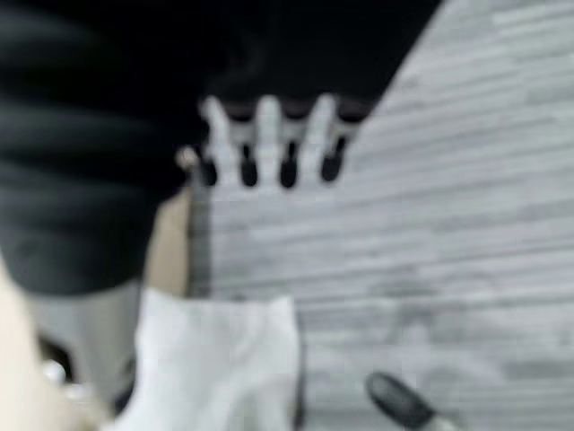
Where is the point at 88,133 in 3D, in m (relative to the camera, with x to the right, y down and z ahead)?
(-0.039, -0.020, 0.060)

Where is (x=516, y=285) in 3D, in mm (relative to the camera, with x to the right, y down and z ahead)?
(458, 105, 535)

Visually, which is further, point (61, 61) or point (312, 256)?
point (312, 256)

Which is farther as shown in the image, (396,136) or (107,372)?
(396,136)

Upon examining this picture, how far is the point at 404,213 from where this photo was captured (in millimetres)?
626

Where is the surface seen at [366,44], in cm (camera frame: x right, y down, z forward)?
(2.4, -4.7, 7.3)

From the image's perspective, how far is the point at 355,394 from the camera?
570mm

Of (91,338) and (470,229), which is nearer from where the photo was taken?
(91,338)

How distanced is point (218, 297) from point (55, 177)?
2.158 ft

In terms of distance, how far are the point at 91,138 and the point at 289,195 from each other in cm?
65.7

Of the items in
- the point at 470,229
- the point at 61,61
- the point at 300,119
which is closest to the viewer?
the point at 61,61

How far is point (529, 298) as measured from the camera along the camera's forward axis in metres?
0.524

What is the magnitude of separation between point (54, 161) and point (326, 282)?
2.004 ft

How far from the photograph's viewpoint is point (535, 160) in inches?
22.00

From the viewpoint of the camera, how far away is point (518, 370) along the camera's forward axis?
0.509 meters

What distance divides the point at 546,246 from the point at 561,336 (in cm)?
16.2

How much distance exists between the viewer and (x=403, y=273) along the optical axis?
23.54 inches

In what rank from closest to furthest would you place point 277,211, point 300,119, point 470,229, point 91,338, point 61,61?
point 61,61 → point 91,338 → point 300,119 → point 470,229 → point 277,211

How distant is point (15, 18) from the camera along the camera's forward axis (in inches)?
2.23

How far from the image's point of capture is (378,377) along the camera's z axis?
1.802ft

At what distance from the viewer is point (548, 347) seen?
501mm

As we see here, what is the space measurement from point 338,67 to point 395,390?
23.70 inches

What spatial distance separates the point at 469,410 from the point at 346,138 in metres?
0.636
